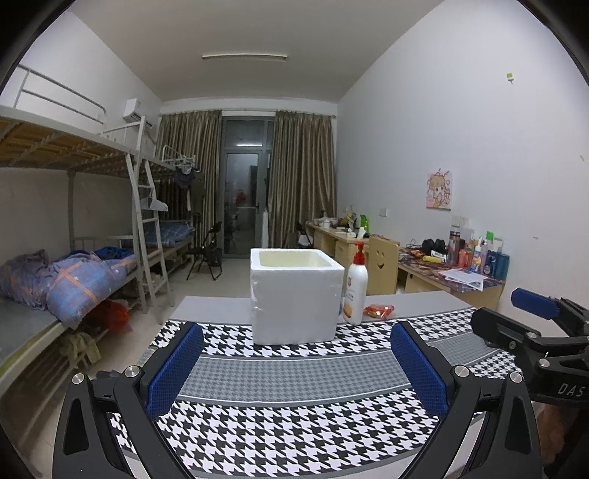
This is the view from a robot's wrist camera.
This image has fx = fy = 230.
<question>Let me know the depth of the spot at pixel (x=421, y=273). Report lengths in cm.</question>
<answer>about 100.0 centimeters</answer>
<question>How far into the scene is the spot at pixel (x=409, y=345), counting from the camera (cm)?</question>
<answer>about 8.7 centimeters</answer>
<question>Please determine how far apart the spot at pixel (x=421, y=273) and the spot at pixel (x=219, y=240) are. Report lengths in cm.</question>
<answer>about 362.2 centimeters</answer>
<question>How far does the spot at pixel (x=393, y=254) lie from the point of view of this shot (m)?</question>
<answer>about 1.233 meters</answer>
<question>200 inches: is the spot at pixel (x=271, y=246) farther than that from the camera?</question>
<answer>nope</answer>
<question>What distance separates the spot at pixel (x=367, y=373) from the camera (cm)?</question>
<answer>about 34.7 centimeters</answer>
